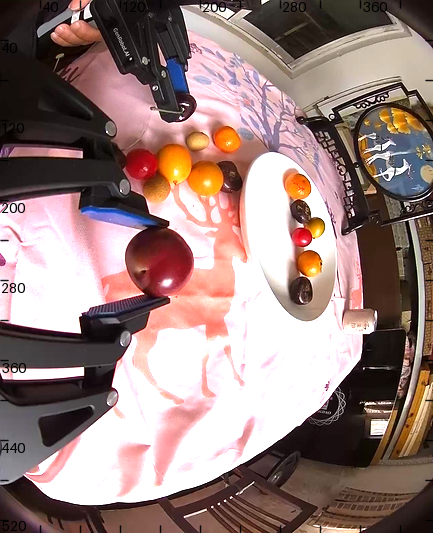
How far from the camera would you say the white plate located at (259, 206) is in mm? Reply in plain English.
Somewhere near 261 millimetres.
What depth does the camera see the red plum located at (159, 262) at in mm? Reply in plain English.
The depth is 100 millimetres.
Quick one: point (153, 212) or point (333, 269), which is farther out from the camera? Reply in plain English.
Looks like point (333, 269).
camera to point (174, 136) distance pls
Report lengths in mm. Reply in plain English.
Roughly 201 millimetres.
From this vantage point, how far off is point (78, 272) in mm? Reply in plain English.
121 millimetres.
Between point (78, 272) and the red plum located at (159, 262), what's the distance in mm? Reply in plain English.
That's roughly 71 millimetres.
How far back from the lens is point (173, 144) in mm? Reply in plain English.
About 168 millimetres from the camera.
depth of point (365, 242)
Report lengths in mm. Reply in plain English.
1006 millimetres from the camera.
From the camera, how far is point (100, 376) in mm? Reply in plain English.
Around 66 millimetres.
